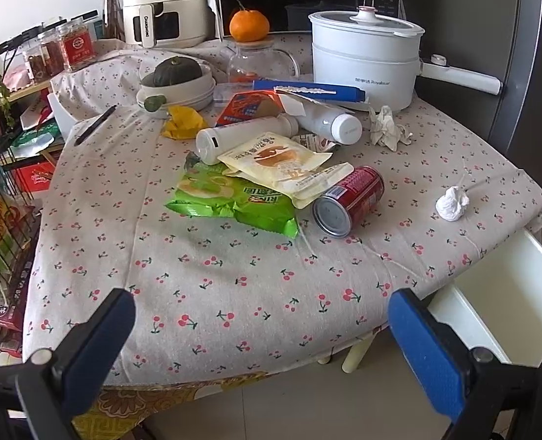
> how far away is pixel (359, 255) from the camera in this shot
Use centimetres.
31.2 cm
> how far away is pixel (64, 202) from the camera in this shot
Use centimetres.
37.3 cm
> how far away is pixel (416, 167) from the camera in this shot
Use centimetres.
42.0 cm
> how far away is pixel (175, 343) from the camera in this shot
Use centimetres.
24.3 cm
